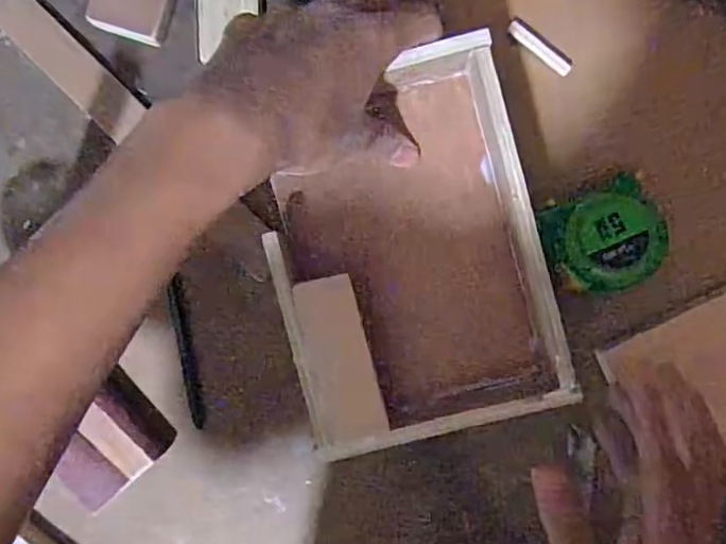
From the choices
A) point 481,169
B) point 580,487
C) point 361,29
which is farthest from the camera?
point 580,487

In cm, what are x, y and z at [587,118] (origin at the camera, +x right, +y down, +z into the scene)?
(15.0, -10.3, 40.3)

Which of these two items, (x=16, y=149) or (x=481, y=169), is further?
(x=16, y=149)

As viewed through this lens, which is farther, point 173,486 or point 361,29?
point 173,486

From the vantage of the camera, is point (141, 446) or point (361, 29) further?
point (141, 446)

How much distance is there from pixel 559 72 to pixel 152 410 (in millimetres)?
358

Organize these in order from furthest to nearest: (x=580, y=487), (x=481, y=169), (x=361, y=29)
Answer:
(x=580, y=487)
(x=481, y=169)
(x=361, y=29)

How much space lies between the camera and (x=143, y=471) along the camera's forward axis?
0.410 meters

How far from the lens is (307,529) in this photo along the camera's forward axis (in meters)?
0.423

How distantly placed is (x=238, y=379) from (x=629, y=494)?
0.875ft

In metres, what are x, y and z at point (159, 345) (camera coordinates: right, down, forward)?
(-0.140, 0.051, 0.414)

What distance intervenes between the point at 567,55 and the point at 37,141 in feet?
1.202

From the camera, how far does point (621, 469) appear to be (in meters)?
0.389

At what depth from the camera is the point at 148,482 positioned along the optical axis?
1.362 ft

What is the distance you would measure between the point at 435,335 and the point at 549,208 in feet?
0.358

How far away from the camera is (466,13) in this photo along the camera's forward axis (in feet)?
1.344

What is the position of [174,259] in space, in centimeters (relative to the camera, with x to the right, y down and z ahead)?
(-7.0, -0.5, 22.4)

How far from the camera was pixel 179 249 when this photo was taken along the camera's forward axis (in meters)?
0.224

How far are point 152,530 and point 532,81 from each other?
405 millimetres

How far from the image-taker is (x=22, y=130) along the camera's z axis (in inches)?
16.49

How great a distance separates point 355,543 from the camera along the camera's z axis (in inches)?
16.41

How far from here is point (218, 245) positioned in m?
0.401
